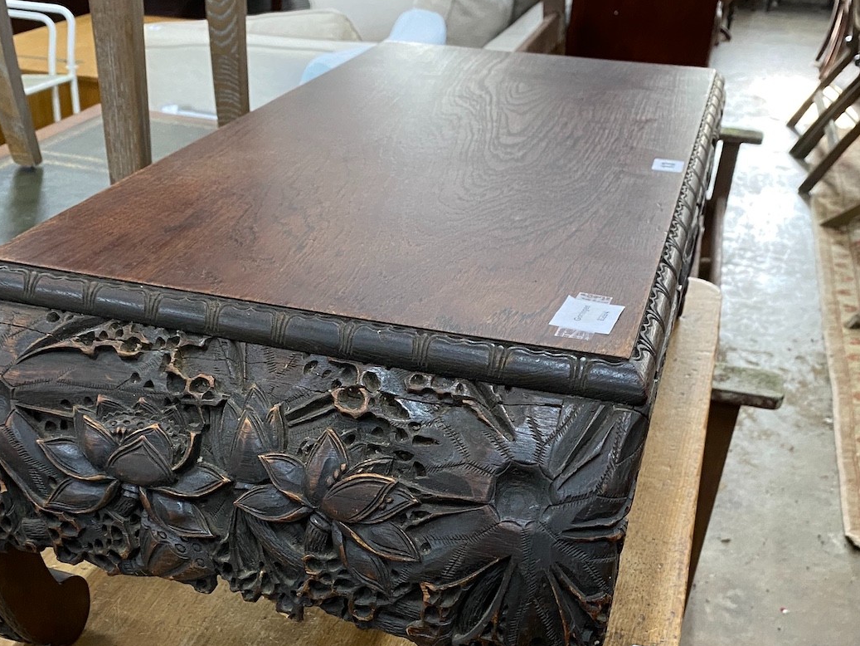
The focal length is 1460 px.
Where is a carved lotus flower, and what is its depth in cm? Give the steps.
Location: (125, 465)
Endpoints: (7, 435), (221, 486)
Size in the image = √((221 − 7)² + (486 − 435)²) = 220 px
True size ≈ 13.3 cm
Distance = focal length × true size / size in the image = 1460 × 13.3 / 220 = 88.3 cm
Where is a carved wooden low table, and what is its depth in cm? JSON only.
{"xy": [342, 365], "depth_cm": 86.3}
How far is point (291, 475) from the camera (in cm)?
85.8
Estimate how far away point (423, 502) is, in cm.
83.7
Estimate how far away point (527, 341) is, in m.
0.849
